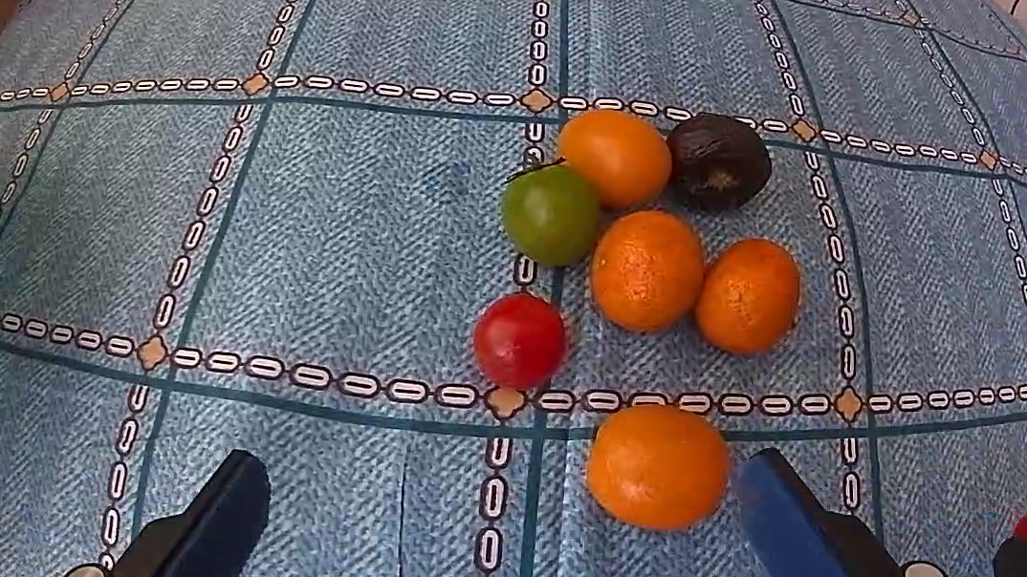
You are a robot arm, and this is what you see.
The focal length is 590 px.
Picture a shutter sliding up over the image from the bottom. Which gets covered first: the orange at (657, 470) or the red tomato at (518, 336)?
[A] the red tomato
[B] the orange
[B] the orange
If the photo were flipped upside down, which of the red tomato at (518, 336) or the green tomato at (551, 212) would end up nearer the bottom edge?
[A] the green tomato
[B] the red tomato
[A] the green tomato
